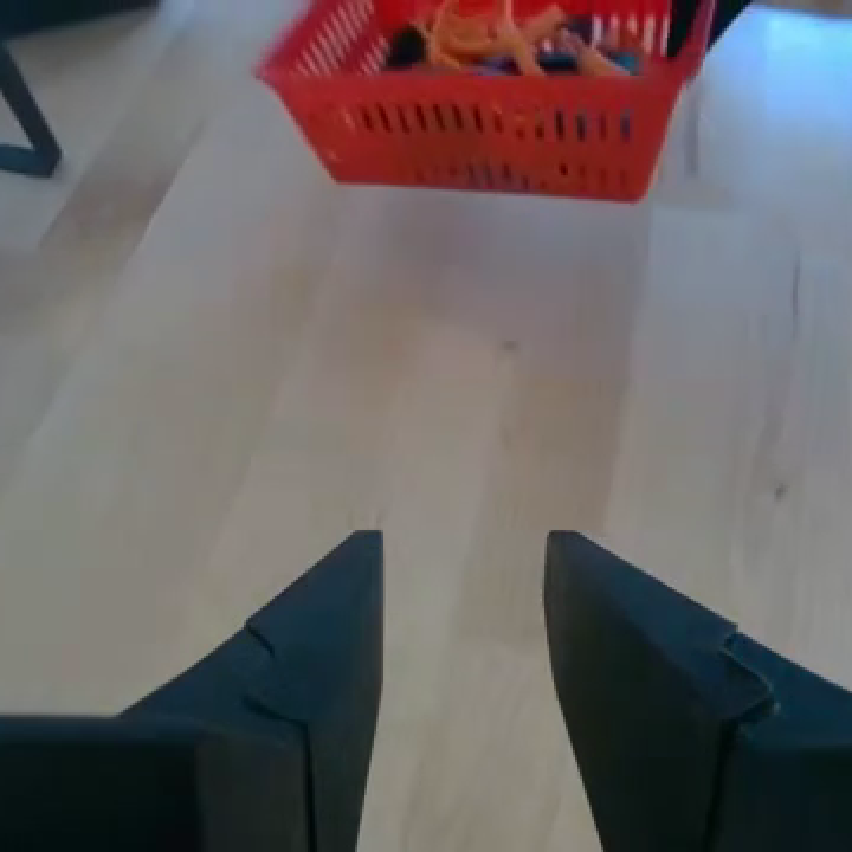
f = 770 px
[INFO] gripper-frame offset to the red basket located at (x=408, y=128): 0.00 metres to the left, then 0.06 metres up, then 0.19 metres forward.
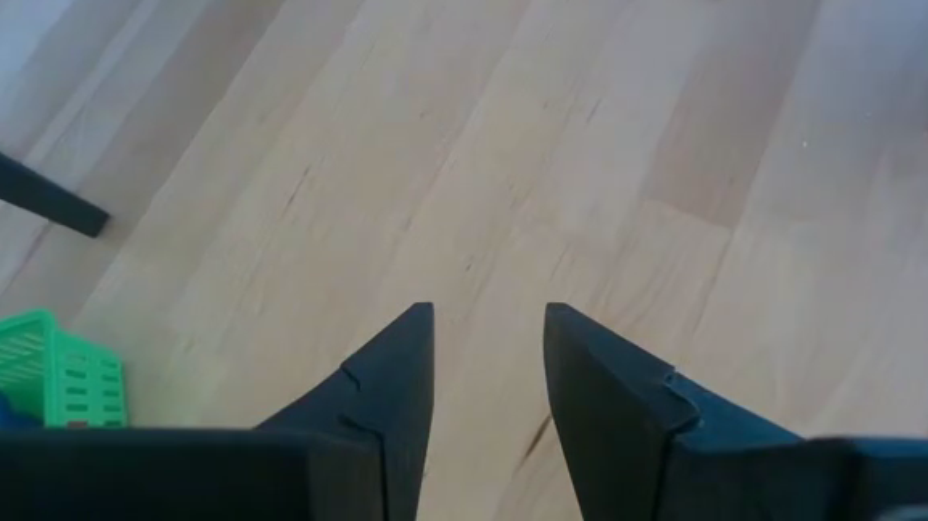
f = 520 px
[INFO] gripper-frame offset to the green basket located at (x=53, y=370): 0.17 metres to the left, then 0.07 metres down, then 0.08 metres forward.
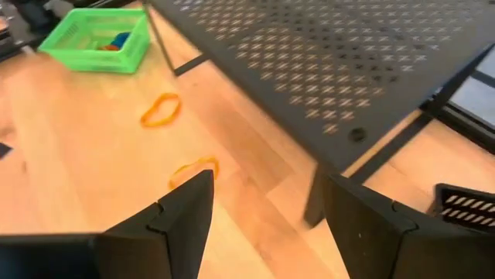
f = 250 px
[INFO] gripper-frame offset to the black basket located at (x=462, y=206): 0.20 metres to the right, then 0.09 metres down, then 0.11 metres forward.
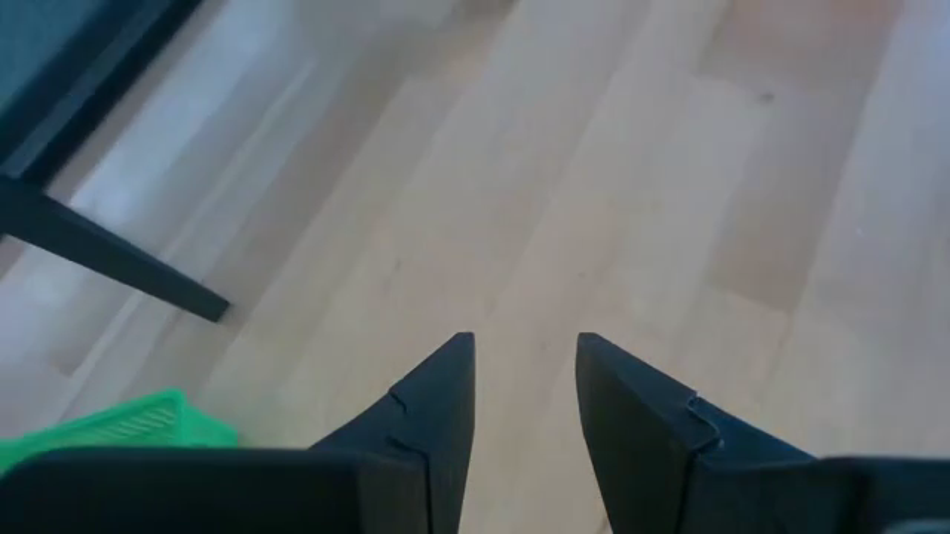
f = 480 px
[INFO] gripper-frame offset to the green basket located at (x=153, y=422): 0.17 metres to the left, then 0.10 metres down, then 0.10 metres forward.
